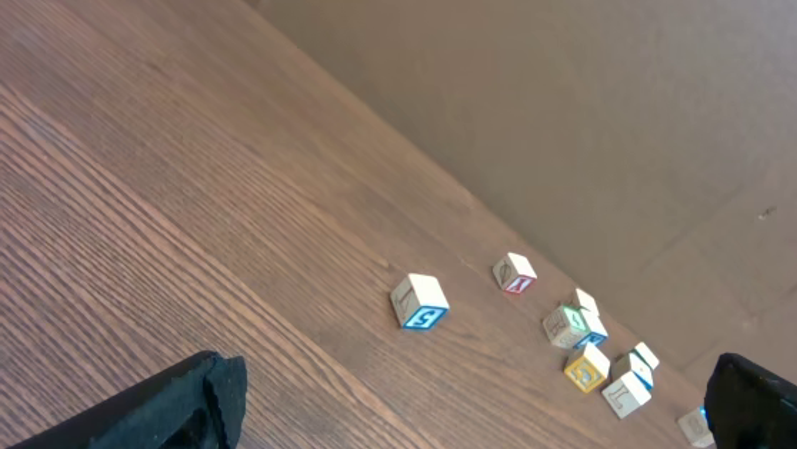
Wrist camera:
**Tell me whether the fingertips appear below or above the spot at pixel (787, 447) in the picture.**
In the picture, the fingertips are above the spot at pixel (787, 447).

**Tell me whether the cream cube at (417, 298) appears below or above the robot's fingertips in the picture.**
In the picture, the cream cube at (417, 298) is above the robot's fingertips.

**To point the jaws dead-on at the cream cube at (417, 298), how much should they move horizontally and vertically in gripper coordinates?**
To center the cream cube at (417, 298) on the tool axis, the gripper moves 1.2 inches left and 5.3 inches down.

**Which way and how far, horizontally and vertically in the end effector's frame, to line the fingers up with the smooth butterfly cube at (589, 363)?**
Move the gripper 4.9 inches right and 9.9 inches down.

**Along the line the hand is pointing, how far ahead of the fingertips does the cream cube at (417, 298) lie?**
8.4 inches ahead.

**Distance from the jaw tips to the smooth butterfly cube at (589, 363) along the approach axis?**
10.5 inches along the approach axis.

